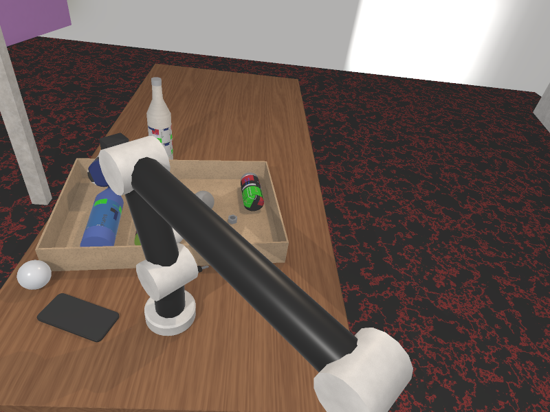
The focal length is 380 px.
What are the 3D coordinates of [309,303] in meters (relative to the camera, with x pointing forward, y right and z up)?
(0.499, 0.044, -0.128)

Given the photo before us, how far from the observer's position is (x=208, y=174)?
1293 mm

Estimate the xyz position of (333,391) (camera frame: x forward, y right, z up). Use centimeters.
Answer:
(44.3, 6.8, -21.5)

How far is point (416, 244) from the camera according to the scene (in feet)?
8.49

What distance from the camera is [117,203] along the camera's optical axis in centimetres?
105.7

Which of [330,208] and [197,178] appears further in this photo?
[330,208]

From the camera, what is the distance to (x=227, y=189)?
127.3cm

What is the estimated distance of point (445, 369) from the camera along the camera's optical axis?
187.2 centimetres

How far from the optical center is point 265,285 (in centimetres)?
51.2

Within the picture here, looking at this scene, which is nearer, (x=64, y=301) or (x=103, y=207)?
(x=64, y=301)

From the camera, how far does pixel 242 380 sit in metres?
0.77

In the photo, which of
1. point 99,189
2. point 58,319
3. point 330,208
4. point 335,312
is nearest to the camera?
point 58,319

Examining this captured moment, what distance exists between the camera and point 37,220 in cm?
234.9

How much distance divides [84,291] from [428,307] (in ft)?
6.14

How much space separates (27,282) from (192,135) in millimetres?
855

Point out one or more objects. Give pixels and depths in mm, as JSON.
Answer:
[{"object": "phone", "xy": [78, 317], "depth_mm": 829}, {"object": "ball", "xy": [34, 275], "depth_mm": 845}, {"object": "jar", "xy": [251, 191], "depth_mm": 1170}, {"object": "bottle", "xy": [103, 220], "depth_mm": 978}]

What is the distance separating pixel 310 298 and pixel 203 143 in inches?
43.44

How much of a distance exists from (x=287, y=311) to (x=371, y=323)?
1698mm
